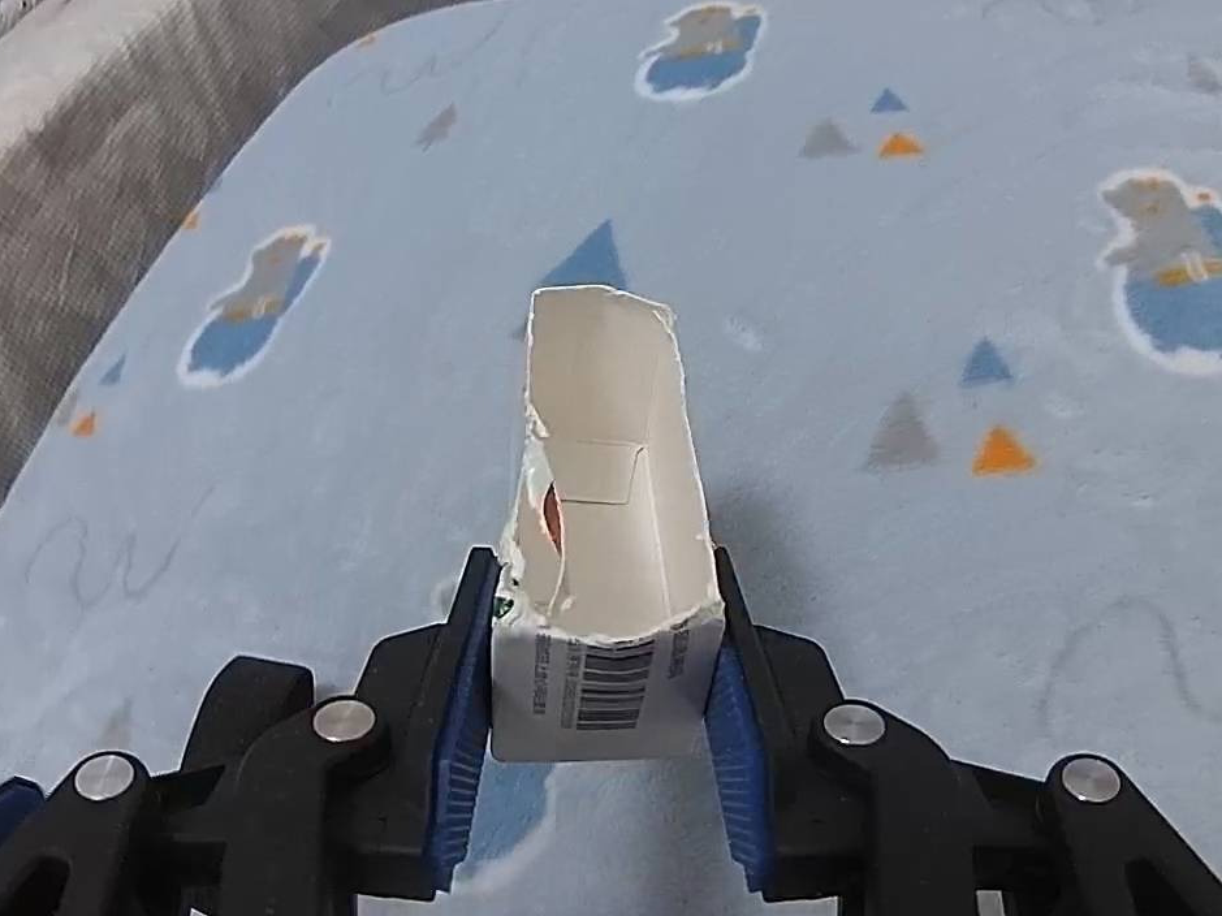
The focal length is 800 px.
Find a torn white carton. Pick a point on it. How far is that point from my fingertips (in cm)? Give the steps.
Where the fingertips would meet: at (606, 592), depth ~ 12.9 cm
Torn white carton: at (608, 595), depth ~ 9.8 cm
Ahead = object depth - fingertip depth = 9.8 - 12.9 = -3.1 cm
Right of the fingertips ~ 0.0 cm
Down from the fingertips ~ -0.9 cm
Straight-line distance = sqrt(ahead**2 + right**2 + down**2) = sqrt((-3.1)**2 + 0.0**2 + (-0.9)**2) = 3.2 cm
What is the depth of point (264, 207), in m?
0.363
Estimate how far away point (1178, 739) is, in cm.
12.6
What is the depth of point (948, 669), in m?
0.156
